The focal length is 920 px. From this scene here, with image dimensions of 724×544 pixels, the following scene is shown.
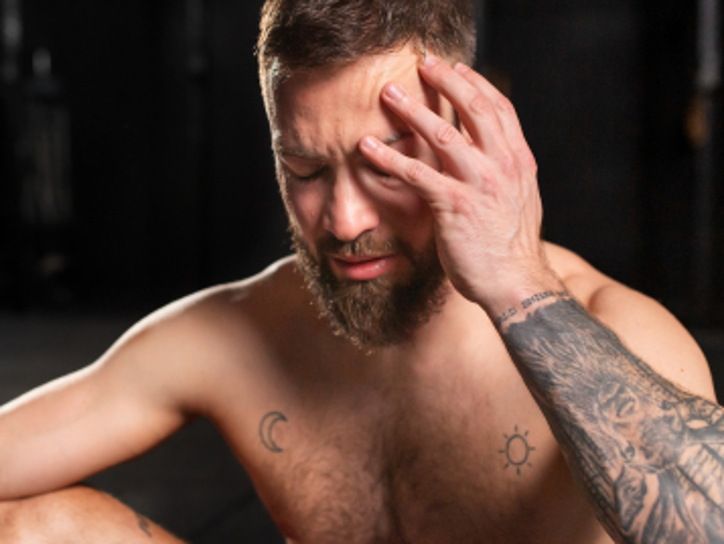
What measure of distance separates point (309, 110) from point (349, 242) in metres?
0.17

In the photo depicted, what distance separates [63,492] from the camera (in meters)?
1.28

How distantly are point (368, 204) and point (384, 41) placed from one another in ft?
0.68

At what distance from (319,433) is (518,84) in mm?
5349

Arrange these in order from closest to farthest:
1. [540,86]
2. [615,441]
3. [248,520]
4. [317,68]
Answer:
1. [615,441]
2. [317,68]
3. [248,520]
4. [540,86]

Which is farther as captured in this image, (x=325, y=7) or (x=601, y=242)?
(x=601, y=242)

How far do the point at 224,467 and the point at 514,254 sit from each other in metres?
2.35

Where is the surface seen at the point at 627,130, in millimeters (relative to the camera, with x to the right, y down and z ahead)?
(1785, -952, 6314)

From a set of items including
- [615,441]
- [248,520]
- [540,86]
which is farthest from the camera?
[540,86]

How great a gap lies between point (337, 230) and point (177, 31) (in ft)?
20.7

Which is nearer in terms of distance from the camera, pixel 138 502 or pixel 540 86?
pixel 138 502

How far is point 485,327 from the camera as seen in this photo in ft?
4.18

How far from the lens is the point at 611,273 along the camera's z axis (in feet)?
20.9

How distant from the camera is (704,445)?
93cm

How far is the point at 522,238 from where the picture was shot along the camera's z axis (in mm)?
977

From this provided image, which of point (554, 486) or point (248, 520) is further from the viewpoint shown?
point (248, 520)

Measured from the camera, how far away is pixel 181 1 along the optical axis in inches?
275

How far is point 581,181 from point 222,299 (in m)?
5.27

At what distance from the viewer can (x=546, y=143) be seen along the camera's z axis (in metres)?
6.32

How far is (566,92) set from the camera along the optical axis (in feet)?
20.7

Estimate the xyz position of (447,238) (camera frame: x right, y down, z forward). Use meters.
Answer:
(0.09, -0.03, 0.96)

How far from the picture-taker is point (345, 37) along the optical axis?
1136 millimetres

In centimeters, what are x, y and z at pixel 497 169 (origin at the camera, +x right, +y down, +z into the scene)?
(14, -11, 97)
